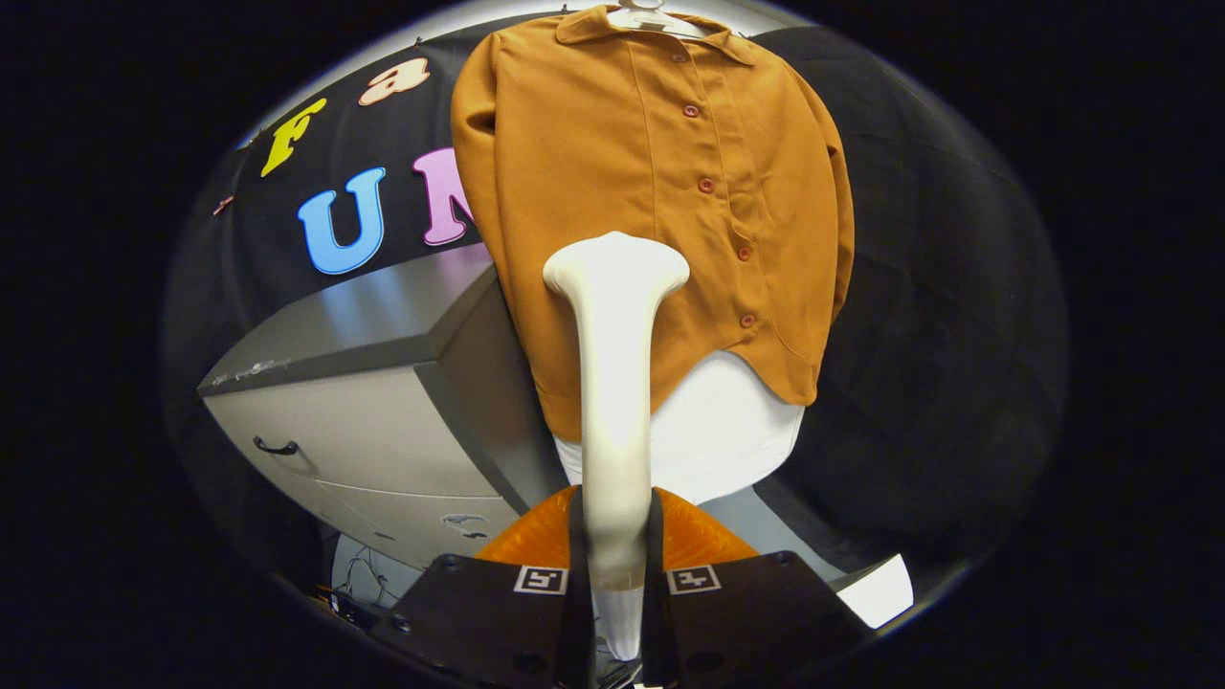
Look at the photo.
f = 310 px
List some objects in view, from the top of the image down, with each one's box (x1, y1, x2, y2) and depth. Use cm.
1. pink letter N: [412, 147, 472, 246]; 55.0 cm
2. white garment: [554, 351, 804, 504]; 36.1 cm

